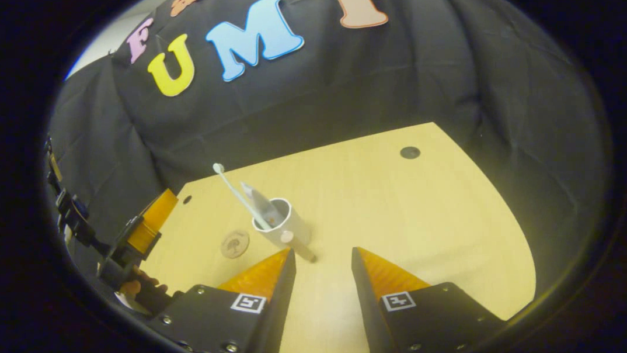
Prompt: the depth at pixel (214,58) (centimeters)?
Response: 53.0 centimeters

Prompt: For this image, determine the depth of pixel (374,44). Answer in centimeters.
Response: 45.1 centimeters

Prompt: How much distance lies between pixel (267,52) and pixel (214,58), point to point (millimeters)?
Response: 247 millimeters

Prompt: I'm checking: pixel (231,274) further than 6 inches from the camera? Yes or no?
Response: Yes

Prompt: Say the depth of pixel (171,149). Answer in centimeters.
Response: 79.5 centimeters

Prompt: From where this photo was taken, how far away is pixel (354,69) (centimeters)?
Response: 52.5 centimeters

